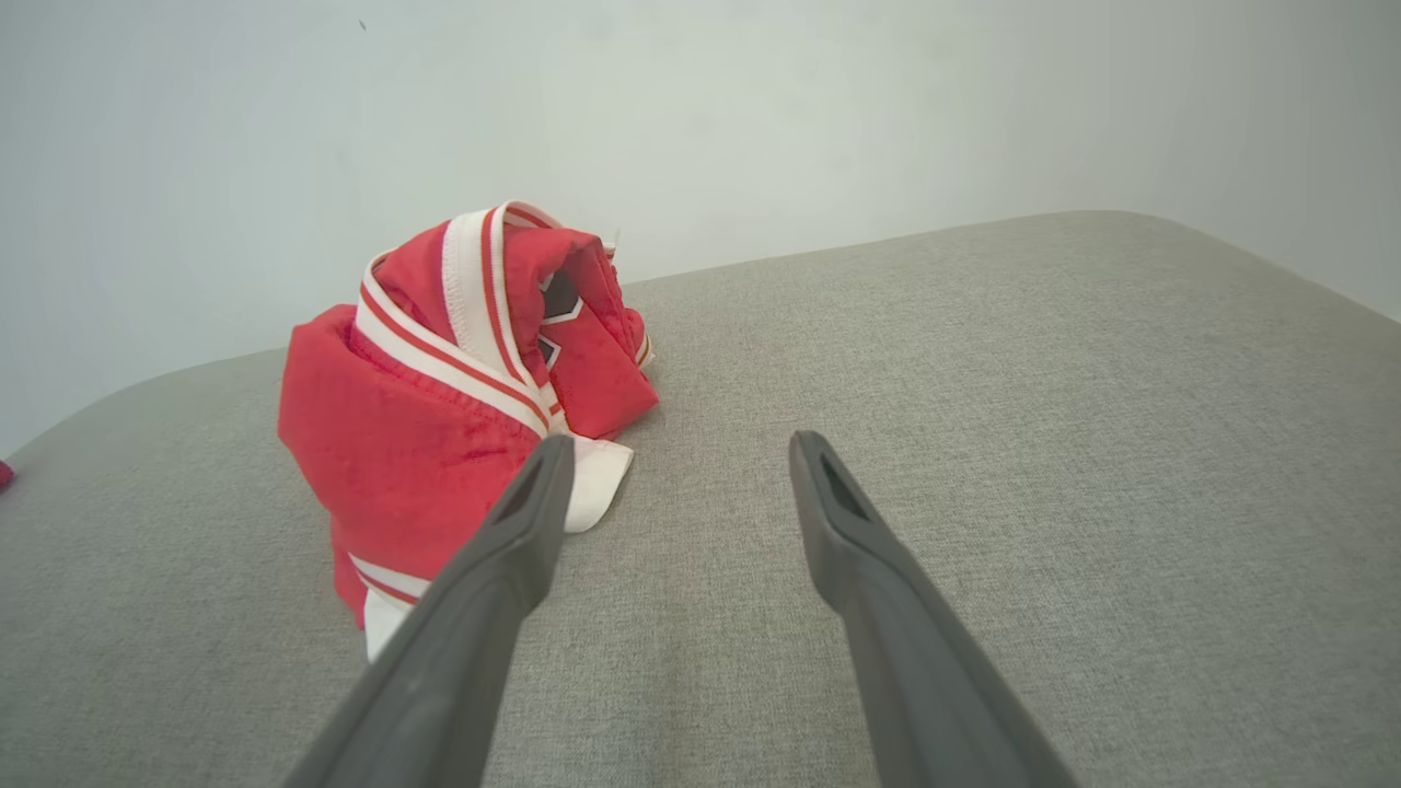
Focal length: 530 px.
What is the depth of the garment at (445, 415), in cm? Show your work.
Real size ≈ 14.4 cm
Edge pixels: (316, 492), (625, 308)
Apparent size = sqrt((625 - 316)^2 + (492 - 308)^2) = 360 px
Distance from the camera = focal length * real size / apparent size = 530 * 14.4 / 360 = 21.2 cm
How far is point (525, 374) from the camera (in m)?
0.217
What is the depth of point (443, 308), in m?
0.201
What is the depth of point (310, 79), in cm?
52.7
